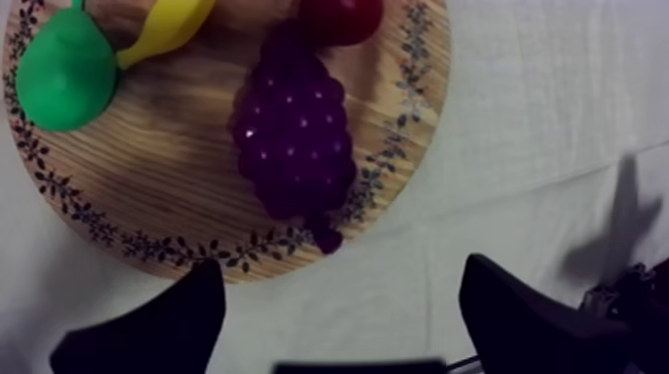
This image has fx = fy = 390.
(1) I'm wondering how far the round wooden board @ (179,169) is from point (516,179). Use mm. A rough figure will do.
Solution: I'd say 259 mm.
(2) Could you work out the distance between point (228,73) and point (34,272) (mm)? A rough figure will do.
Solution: Looks like 239 mm.
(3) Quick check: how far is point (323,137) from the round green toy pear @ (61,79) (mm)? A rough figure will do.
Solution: Best guess: 152 mm.
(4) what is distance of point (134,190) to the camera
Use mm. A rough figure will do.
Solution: Somewhere near 244 mm.
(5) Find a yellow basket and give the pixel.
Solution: This image doesn't seem to have a yellow basket in it.
